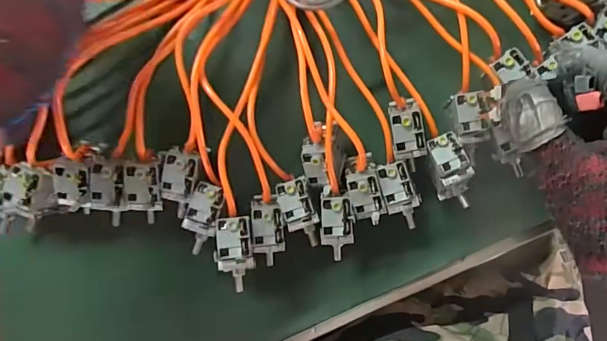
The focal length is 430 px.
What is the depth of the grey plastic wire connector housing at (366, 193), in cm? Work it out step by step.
Opposite edges: (362, 169), (374, 225)
Physical size ≈ 4.3 cm
Size in pixels = √((374 − 362)² + (225 − 169)²) = 57 px
Distance from the camera = focal length × physical size ÷ size in pixels = 430 × 4.3 ÷ 57 = 32.4 cm
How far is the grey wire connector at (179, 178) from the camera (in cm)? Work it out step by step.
Opposite edges: (190, 152), (178, 218)
Physical size ≈ 5.1 cm
Size in pixels = √((190 − 178)² + (218 − 152)²) = 67 px
Distance from the camera = focal length × physical size ÷ size in pixels = 430 × 5.1 ÷ 67 = 32.7 cm
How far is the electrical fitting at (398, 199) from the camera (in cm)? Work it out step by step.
Opposite edges: (388, 162), (412, 229)
Physical size ≈ 5.5 cm
Size in pixels = √((412 − 388)² + (229 − 162)²) = 71 px
Distance from the camera = focal length × physical size ÷ size in pixels = 430 × 5.5 ÷ 71 = 33.3 cm
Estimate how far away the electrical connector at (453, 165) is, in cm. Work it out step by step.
Opposite edges: (441, 134), (464, 208)
Physical size ≈ 5.8 cm
Size in pixels = √((464 − 441)² + (208 − 134)²) = 77 px
Distance from the camera = focal length × physical size ÷ size in pixels = 430 × 5.8 ÷ 77 = 32.4 cm
